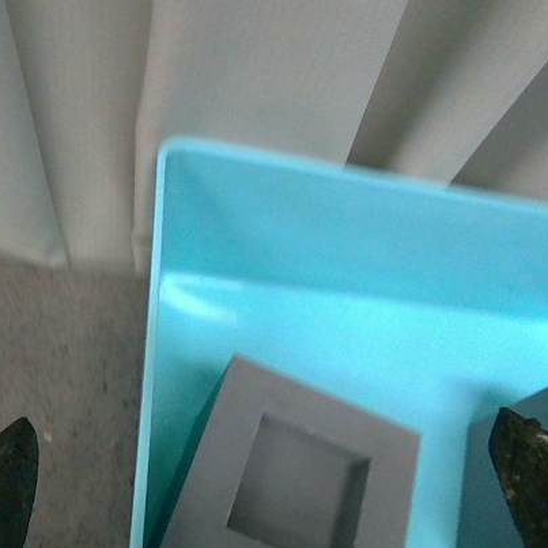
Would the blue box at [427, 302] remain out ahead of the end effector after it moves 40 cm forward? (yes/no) No.
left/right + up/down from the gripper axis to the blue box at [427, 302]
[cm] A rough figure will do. right: 15; down: 10
